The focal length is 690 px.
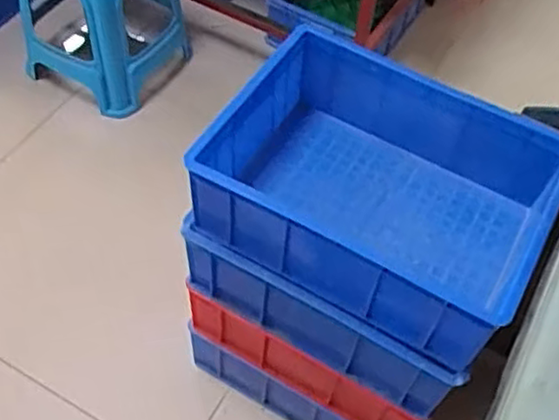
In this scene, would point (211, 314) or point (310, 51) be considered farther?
point (211, 314)

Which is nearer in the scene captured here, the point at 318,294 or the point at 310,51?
the point at 318,294

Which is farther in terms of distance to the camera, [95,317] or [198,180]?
[95,317]

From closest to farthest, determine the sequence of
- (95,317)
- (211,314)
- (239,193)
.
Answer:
(239,193) < (211,314) < (95,317)

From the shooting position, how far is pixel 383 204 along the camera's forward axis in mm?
1126

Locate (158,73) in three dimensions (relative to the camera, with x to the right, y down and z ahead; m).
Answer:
(-0.356, -0.402, 2.052)

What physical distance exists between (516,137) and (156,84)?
125.4 cm

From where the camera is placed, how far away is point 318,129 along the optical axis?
3.862 feet

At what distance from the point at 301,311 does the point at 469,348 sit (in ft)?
0.865

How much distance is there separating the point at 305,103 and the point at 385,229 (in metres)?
0.257

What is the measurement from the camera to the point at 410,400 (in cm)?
106.7

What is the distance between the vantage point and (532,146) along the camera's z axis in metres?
1.042

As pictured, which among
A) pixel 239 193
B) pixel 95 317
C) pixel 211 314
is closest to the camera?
pixel 239 193

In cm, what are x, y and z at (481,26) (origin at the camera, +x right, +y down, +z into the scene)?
(70.1, -63.8, 241.9)

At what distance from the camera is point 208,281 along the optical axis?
116.1 centimetres

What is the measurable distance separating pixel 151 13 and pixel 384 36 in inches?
27.69

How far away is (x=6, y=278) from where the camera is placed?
1.925 metres

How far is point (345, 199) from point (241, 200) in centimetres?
24.0

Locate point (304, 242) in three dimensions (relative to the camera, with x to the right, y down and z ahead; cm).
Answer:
(3.4, 4.4, 94.7)

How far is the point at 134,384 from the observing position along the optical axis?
154.0 centimetres

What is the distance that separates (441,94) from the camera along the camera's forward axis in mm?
1071

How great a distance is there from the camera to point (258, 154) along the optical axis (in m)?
1.133

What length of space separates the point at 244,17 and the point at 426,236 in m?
1.074
